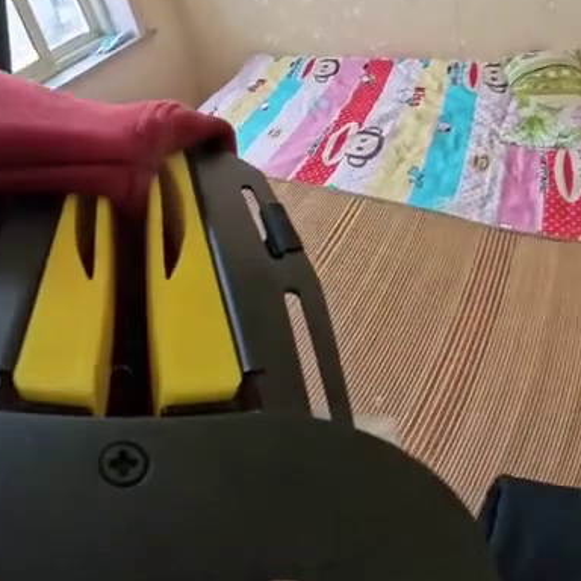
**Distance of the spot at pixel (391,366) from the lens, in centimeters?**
I'd estimate 76.3 cm.

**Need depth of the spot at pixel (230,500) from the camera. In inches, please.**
The spot at pixel (230,500) sits about 2.1 in away.

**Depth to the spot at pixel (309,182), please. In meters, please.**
1.113 m or so.

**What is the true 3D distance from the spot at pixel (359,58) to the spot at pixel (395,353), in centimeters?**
Around 123.5 cm.

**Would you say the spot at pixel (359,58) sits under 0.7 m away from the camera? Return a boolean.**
false

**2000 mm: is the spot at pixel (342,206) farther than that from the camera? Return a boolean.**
false

